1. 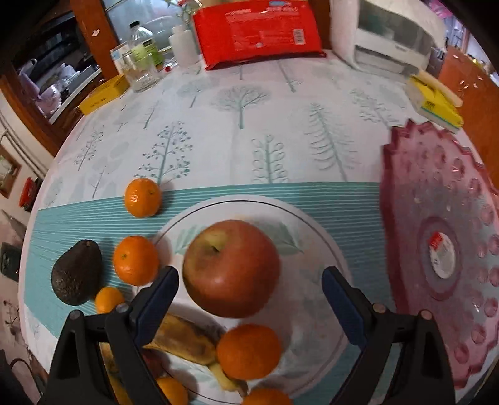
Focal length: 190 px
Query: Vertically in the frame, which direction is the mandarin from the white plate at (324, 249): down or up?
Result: down
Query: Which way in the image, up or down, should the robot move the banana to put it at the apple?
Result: up
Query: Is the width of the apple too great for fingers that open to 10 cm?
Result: No
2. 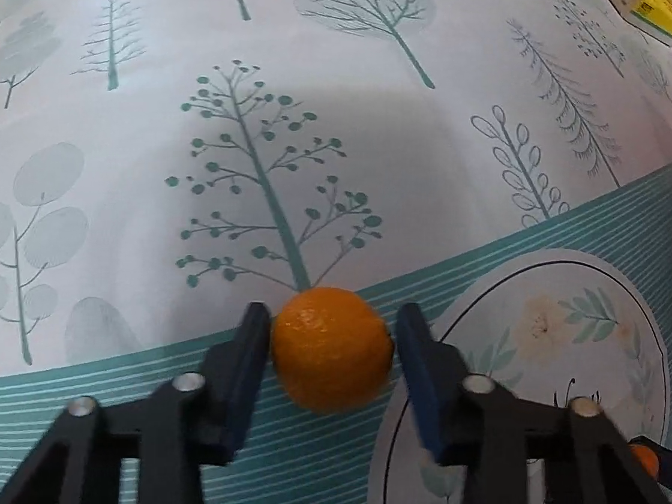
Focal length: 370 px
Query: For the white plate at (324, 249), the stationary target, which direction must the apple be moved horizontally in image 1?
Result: right
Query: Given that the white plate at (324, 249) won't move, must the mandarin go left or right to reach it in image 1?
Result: right
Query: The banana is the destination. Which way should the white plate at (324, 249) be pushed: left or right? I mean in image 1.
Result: left
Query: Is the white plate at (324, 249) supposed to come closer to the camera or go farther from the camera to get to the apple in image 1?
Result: closer
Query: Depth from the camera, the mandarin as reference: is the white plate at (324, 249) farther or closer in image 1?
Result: farther
